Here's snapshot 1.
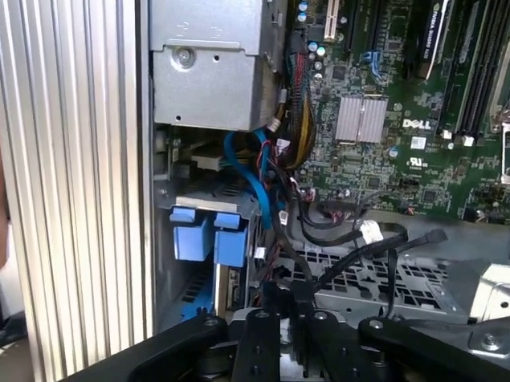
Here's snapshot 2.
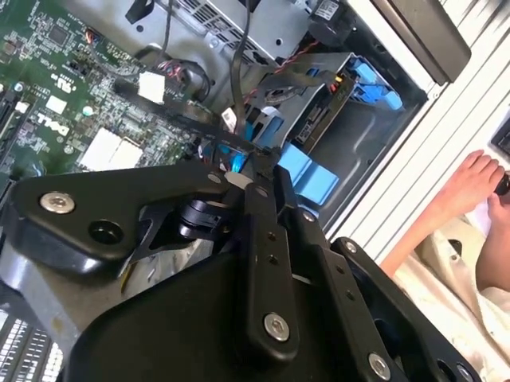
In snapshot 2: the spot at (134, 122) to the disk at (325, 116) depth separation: 3.3 inches
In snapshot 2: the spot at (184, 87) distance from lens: 12.2 inches
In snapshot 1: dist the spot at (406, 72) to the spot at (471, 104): 3.2 inches
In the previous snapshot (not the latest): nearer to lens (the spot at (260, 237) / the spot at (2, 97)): the spot at (260, 237)
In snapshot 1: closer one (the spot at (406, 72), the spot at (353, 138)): the spot at (406, 72)
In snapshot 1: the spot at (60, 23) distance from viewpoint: 14.4 inches
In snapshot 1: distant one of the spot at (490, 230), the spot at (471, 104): the spot at (490, 230)
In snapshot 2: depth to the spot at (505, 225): 26.9 inches
